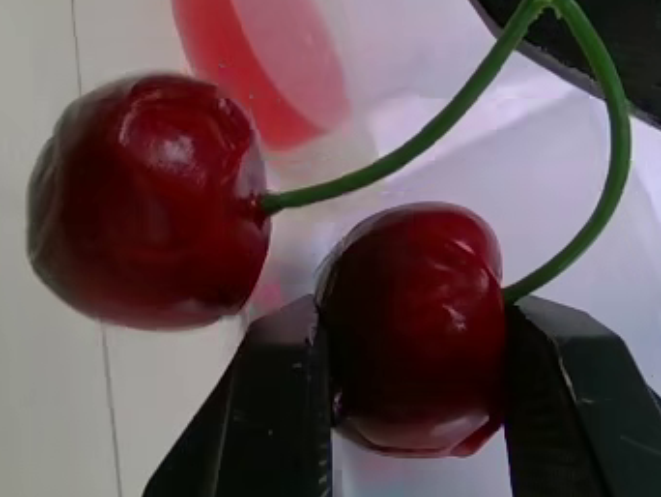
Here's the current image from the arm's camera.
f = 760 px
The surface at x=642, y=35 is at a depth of 3.7 inches.
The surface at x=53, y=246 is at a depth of 3.6 inches.
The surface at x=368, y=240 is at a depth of 3.7 inches.
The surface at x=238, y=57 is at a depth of 19.1 inches.
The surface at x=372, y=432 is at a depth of 3.6 inches.
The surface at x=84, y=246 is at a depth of 3.4 inches.
